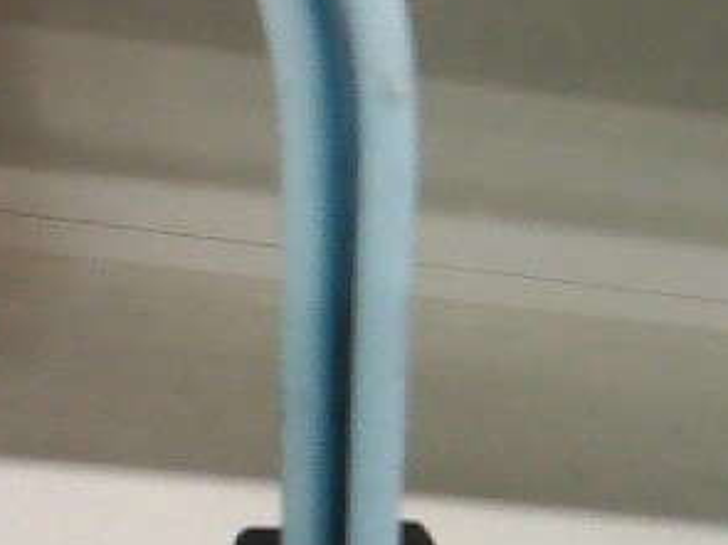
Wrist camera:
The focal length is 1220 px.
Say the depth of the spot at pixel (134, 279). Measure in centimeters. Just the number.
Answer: 64.1
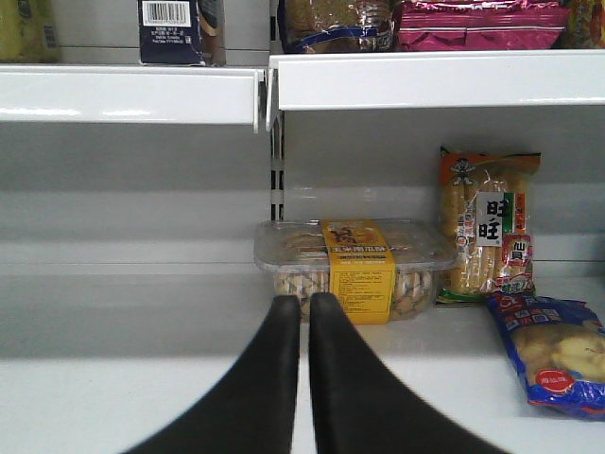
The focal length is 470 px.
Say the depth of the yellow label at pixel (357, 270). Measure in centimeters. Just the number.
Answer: 51.9
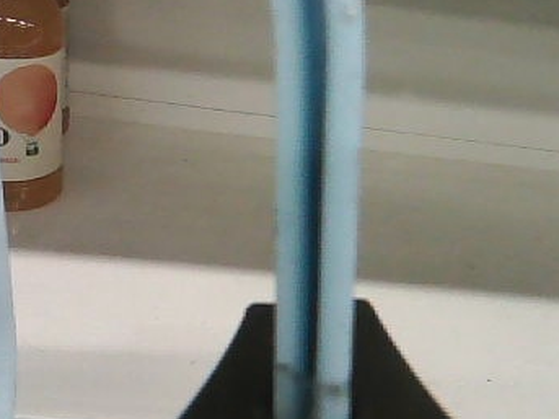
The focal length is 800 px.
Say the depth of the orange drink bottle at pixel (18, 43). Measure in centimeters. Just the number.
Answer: 48.1
